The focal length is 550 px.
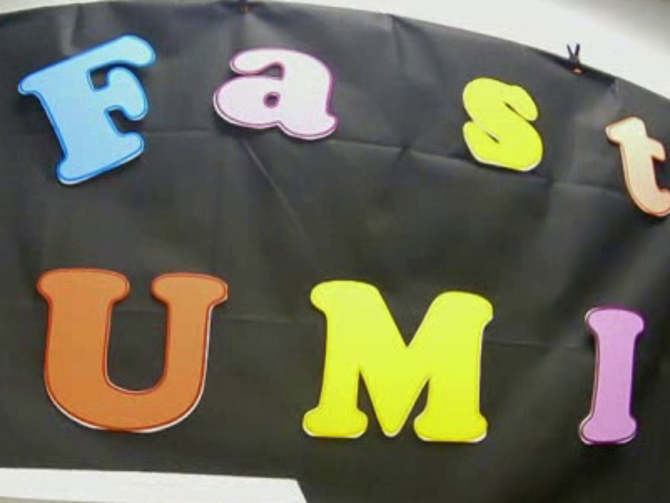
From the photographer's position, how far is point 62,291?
0.790m

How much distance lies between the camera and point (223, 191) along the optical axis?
2.986ft

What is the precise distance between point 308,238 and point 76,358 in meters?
0.452

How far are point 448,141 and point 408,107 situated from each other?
0.103 m

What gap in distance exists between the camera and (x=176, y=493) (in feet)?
0.966

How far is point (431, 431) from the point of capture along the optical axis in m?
0.866

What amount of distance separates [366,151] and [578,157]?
479 mm

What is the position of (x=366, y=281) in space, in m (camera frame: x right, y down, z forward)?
(0.055, 0.056, 0.920)

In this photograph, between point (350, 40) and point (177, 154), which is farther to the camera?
point (350, 40)

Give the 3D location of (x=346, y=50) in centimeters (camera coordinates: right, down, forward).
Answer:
(5.3, -47.0, 103.5)

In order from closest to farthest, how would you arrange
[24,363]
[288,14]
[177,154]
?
[24,363] < [177,154] < [288,14]

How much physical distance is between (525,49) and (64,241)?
44.16 inches

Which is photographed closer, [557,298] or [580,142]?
[557,298]

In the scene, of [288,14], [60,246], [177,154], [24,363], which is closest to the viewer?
[24,363]

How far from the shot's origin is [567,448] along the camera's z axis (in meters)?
0.873

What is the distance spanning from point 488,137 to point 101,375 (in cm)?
88.2

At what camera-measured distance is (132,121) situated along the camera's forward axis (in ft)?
2.997

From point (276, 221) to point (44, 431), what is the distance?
1.842 ft

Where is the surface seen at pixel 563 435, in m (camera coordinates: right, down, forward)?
(0.446, 0.339, 0.881)

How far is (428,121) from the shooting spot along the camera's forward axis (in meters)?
1.018

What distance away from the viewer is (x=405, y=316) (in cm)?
91.7

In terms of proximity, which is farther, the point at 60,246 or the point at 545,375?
the point at 545,375

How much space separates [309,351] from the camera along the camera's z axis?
0.867 meters
